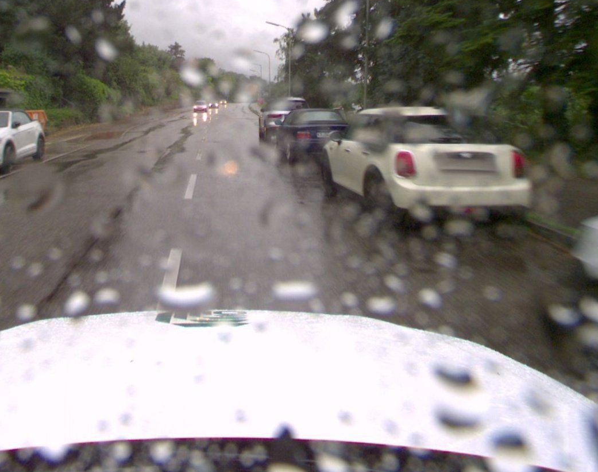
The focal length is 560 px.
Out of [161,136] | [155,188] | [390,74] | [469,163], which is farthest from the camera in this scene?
[161,136]

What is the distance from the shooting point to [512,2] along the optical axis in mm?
12755

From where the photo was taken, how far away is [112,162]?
44.7 feet

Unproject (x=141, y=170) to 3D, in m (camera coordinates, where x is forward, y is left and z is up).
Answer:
(11.87, 3.47, 1.33)

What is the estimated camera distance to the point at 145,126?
1368 inches

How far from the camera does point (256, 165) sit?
1299 centimetres

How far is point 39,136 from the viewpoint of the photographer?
14033mm

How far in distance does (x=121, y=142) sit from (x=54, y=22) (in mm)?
15472

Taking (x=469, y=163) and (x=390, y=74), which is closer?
(x=469, y=163)

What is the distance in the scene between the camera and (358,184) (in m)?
7.72

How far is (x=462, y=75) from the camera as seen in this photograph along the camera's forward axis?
13348 mm

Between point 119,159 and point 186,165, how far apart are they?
8.40 ft

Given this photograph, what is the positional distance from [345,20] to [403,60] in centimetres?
1134

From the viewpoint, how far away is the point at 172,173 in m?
11.5

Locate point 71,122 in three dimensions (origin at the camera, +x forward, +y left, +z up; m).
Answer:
(30.29, 13.23, 6.21)

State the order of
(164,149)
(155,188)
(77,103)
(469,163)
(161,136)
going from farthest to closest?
(77,103), (161,136), (164,149), (155,188), (469,163)

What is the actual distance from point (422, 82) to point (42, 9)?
2578cm

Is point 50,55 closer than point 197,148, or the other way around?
point 197,148

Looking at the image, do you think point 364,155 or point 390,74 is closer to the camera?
point 364,155

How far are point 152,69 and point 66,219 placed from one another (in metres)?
59.2

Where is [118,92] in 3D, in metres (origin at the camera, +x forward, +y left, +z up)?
(38.41, 13.22, 10.06)

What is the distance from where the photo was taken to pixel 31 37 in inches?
1195

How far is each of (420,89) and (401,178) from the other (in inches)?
516
